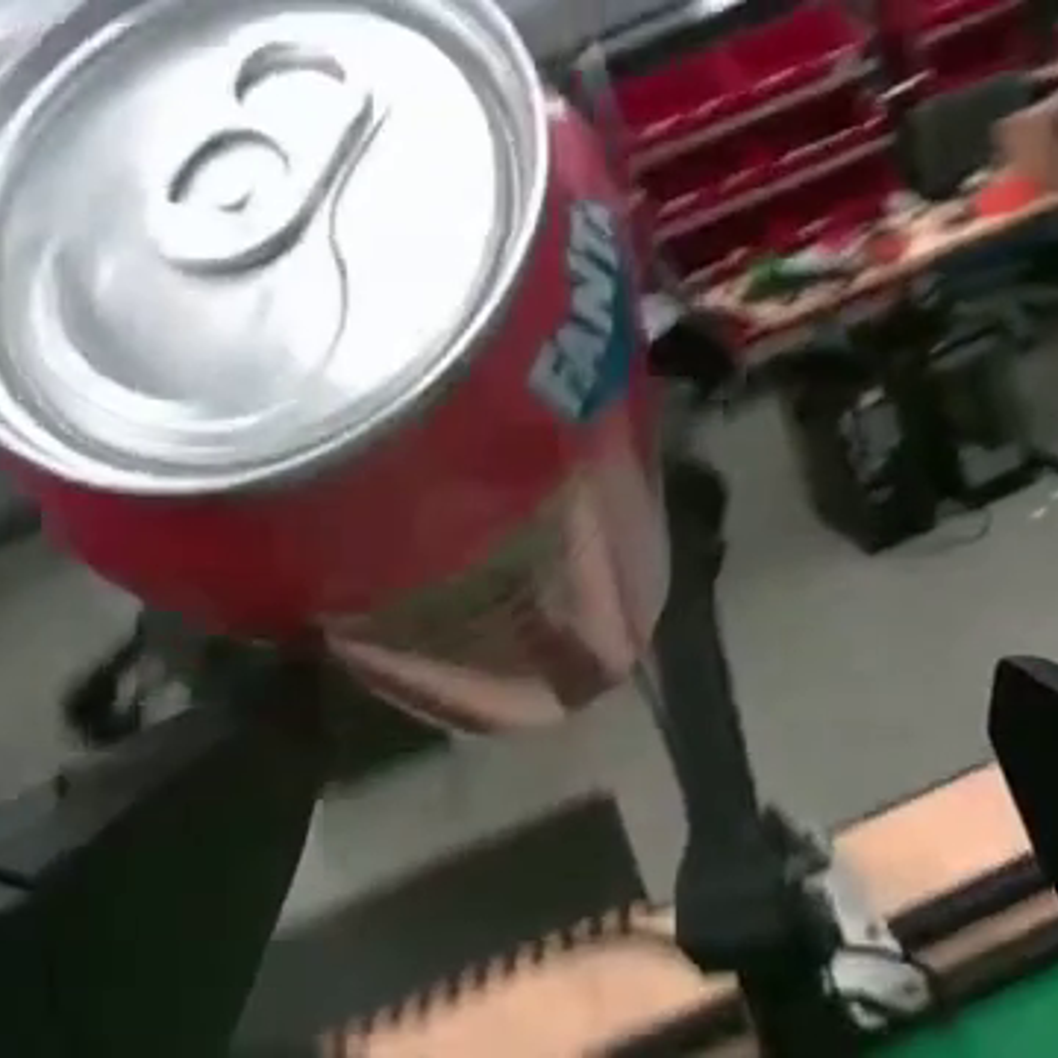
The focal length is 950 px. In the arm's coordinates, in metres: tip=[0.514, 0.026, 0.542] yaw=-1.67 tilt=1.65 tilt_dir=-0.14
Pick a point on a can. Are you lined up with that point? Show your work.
Can: pixel (280, 298)
Where the gripper would land if it went straight down: (653, 694)
Error right in the picture ≈ -0.016 m
Error up in the picture ≈ -0.010 m, ignoring height (the point only appears above the landing spot because of the viewpoint)
Picture right, in the arm's axes = (cos(yaw), sin(yaw)) = (cos(-1.67), sin(-1.67)) = (-0.099, -0.995)
Picture up, in the arm's axes = (-sin(yaw), cos(yaw)) = (0.995, -0.099)
Move = error right × picture right + error up × picture up = -0.016 × (-0.099, -0.995) + (-0.010) × (0.995, -0.099) = (-0.008, 0.017) m
Target = tip + move = (0.514, 0.026) + (-0.008, 0.017) = (0.506, 0.043) m
Distance to move = √((-0.008)² + 0.017²) = 0.019 m
Lined up (within 0.02 m)? 0.019 < 0.02, so yes
